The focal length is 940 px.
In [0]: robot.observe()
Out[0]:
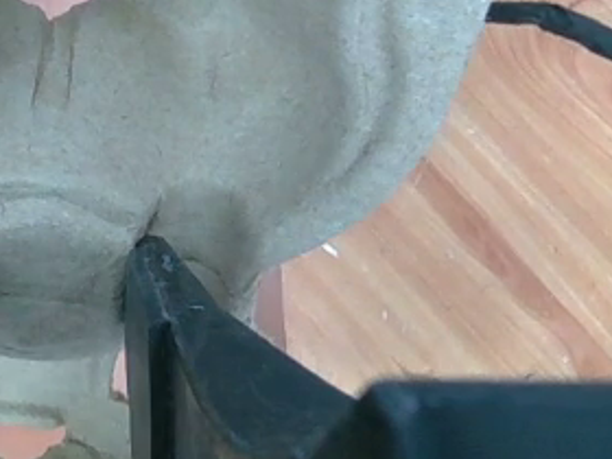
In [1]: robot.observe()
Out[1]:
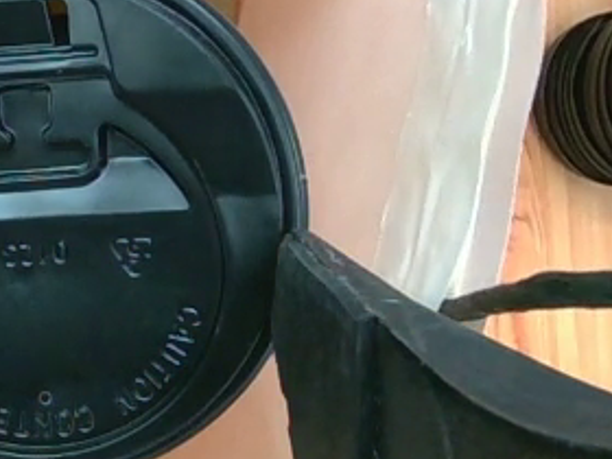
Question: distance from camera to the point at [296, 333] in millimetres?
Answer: approx. 133 mm

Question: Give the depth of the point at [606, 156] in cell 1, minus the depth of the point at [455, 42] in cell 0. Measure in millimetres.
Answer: 382 mm

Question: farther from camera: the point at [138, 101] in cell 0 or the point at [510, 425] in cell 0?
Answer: the point at [138, 101] in cell 0

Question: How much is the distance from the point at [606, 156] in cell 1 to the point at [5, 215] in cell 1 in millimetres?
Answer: approx. 414 mm

